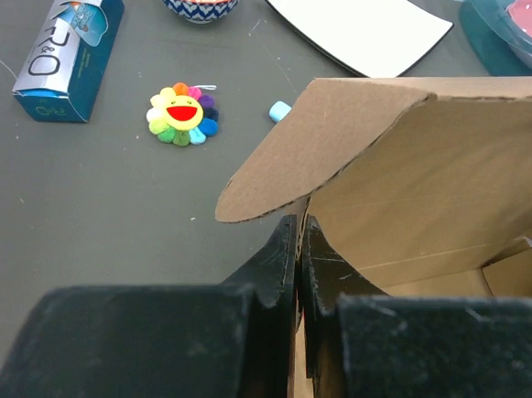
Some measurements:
Prompt: gripper aperture needed for the plush flower at (181, 118)? No need to be exact.
Response: Approx. 3 inches

Prompt: Distance from camera: which is greater, the paper box at (426, 176) or the blue marker at (277, 110)?
Response: The blue marker

